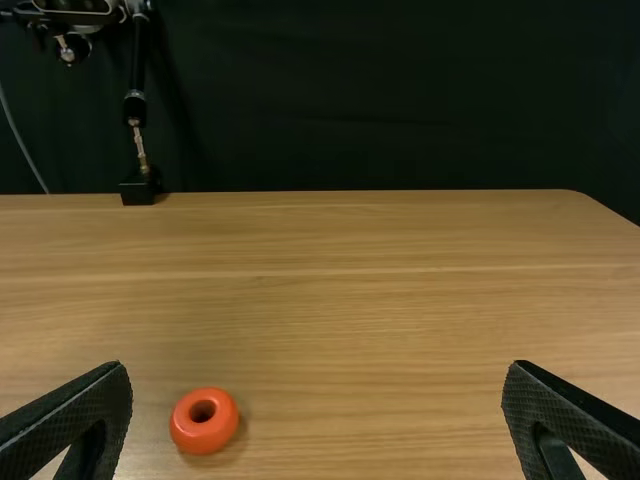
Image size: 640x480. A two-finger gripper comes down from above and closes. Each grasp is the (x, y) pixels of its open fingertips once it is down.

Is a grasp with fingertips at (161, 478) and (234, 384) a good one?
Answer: Yes

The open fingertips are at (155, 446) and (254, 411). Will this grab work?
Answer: Yes

